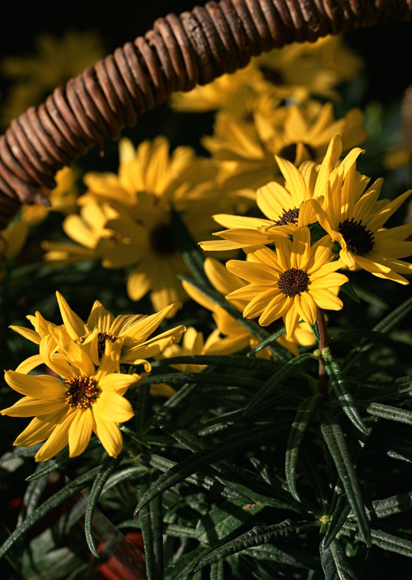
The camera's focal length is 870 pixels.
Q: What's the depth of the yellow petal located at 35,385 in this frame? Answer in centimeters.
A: 34.4
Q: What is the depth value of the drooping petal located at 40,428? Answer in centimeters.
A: 34.3
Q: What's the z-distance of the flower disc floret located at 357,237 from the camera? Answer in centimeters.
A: 34.5
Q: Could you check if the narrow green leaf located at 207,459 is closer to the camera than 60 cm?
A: yes
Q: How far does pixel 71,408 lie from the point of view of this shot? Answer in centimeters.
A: 34.6
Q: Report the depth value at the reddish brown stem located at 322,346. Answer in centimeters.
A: 36.1
